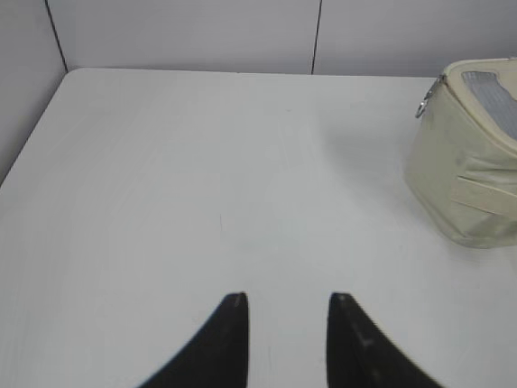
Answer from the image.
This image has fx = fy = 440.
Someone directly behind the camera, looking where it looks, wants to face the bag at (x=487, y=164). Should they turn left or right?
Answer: Right
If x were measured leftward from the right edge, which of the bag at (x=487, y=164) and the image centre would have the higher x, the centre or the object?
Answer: The centre
